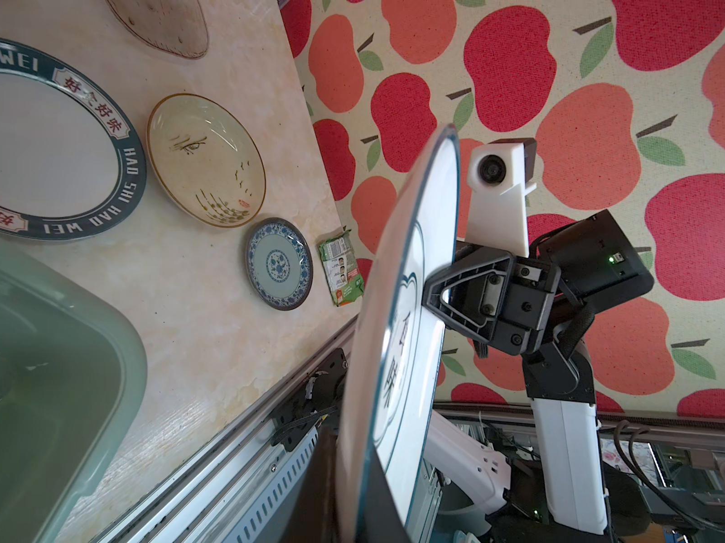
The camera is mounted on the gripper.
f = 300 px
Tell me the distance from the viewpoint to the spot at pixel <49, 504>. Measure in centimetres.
approximately 13.6 cm

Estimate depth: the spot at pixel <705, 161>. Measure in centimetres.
approximately 47.7 cm

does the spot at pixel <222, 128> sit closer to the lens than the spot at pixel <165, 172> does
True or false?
false

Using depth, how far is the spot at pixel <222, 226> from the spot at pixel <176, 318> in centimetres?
approximately 12.7 cm

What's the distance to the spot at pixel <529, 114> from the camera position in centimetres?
approximately 55.5 cm

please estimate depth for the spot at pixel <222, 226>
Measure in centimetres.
approximately 41.2 cm

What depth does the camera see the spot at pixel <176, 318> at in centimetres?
approximately 36.9 cm

